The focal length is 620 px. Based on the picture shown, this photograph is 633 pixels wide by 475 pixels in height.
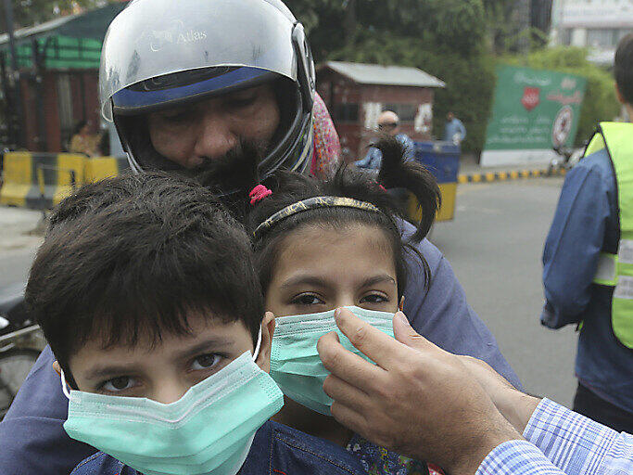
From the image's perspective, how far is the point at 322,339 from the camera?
97cm

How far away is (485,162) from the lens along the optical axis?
16.6m

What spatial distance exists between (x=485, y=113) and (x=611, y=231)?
15368 mm

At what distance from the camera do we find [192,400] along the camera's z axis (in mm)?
927

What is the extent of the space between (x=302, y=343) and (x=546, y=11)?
27405 mm

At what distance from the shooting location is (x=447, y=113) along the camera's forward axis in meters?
16.3

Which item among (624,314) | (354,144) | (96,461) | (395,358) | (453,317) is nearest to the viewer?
(395,358)

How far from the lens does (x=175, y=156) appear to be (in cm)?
141

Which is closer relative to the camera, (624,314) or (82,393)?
(82,393)

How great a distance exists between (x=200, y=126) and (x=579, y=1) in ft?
165

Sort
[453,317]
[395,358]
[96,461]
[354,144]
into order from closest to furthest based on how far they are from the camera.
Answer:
[395,358]
[96,461]
[453,317]
[354,144]

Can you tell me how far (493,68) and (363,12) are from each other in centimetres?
384

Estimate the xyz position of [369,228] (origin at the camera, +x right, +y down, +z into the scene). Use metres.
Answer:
(0.11, -0.02, 1.26)

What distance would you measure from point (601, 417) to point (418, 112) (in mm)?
12568

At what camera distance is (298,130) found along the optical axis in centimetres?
151

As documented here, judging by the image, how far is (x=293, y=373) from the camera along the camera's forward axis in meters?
1.16

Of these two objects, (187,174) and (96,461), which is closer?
(96,461)

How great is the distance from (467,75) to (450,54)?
72 cm

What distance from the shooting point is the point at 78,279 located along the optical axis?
89 cm

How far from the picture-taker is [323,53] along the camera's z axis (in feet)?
50.4

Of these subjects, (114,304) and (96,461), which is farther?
(96,461)

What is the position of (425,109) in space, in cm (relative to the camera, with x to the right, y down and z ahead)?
(254, -297, 1417)

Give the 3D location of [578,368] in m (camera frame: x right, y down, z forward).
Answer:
(0.91, 0.46, 2.11)
